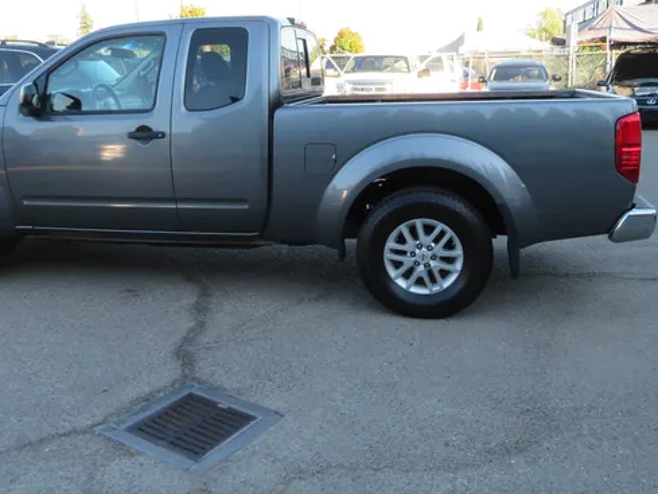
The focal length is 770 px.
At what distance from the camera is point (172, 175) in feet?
17.0

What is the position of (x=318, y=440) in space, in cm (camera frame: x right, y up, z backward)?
(-5, -87, -349)

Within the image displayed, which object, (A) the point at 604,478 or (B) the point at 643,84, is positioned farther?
(B) the point at 643,84

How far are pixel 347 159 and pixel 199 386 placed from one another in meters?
1.78

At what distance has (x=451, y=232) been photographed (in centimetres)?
488

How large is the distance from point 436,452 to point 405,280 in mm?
1784

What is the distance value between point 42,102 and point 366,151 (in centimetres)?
238

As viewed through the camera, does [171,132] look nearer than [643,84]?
Yes

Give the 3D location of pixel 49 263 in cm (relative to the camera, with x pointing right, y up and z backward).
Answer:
(-238, -14, -641)

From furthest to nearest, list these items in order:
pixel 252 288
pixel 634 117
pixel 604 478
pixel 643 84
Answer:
pixel 643 84 > pixel 252 288 > pixel 634 117 > pixel 604 478

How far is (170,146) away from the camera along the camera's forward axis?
516 centimetres

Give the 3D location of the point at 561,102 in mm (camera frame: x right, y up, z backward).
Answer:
(1420, 881, -4709)

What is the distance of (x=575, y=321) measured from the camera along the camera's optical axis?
5.05m

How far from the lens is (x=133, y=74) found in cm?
531

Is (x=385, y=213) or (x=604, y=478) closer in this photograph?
(x=604, y=478)

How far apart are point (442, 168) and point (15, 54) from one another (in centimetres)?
735

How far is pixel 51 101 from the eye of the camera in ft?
17.7

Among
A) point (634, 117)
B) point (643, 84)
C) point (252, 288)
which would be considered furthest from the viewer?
point (643, 84)

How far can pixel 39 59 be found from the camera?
10.1 meters

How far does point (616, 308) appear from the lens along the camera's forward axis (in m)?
5.29

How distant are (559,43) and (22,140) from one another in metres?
25.9

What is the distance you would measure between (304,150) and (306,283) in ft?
4.14

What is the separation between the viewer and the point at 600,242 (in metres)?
7.20
